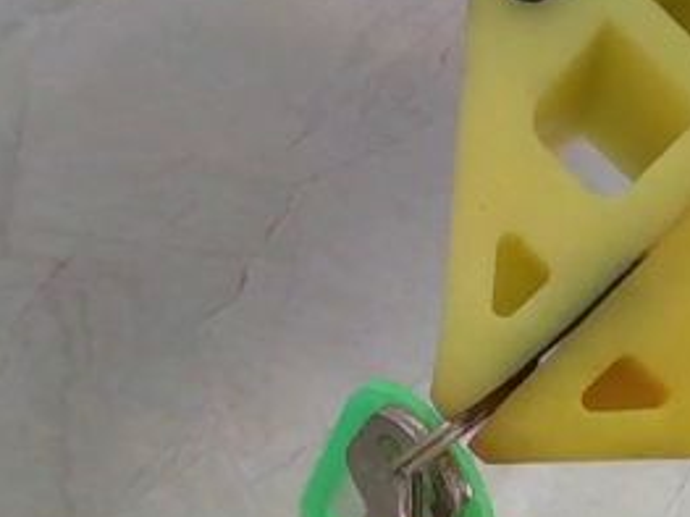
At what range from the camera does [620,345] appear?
0.079 m

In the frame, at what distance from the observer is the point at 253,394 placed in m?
0.298

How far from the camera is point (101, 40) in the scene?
1.234 feet

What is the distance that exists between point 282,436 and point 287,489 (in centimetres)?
1.6

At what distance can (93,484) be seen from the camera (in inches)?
10.75

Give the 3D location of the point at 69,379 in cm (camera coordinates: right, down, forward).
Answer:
(-7.6, 3.3, 29.0)

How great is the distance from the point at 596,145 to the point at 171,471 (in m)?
0.208

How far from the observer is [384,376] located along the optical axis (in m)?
0.309

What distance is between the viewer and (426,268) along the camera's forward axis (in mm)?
338

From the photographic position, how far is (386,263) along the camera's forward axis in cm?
33.6

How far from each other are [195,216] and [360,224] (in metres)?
0.054

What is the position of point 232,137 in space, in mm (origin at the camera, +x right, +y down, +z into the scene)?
(-39, -42, 359)

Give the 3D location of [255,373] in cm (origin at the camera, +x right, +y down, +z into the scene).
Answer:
(-2.5, 3.3, 30.2)

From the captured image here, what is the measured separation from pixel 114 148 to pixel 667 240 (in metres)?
0.289

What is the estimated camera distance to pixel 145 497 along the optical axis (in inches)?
10.77

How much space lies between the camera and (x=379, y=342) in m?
0.316

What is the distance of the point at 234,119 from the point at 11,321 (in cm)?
10.9

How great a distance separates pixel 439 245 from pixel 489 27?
0.266 metres
